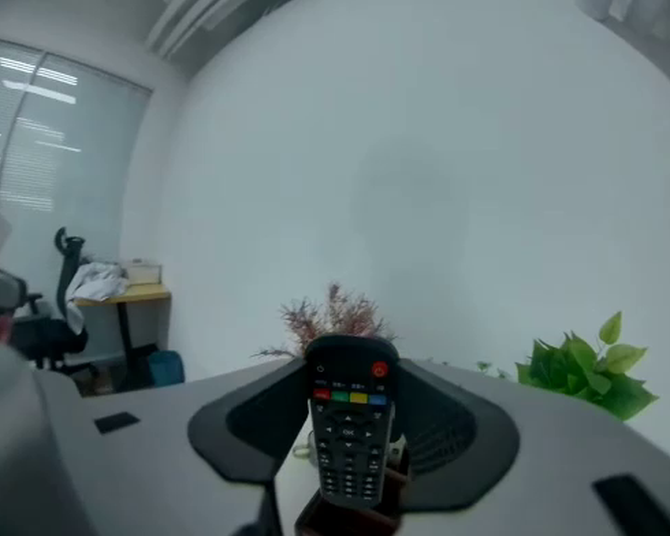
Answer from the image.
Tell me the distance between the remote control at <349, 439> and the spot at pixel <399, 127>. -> 546 mm
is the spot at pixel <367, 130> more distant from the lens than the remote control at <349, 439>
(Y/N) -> Y
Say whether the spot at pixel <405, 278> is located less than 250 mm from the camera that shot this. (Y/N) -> N
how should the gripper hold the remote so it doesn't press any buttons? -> by its side edges, gently
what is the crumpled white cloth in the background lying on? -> the wooden desk
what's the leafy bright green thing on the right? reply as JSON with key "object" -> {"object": "plant"}
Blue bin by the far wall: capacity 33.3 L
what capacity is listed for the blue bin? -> 33.3 L
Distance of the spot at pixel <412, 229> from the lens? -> 406 mm
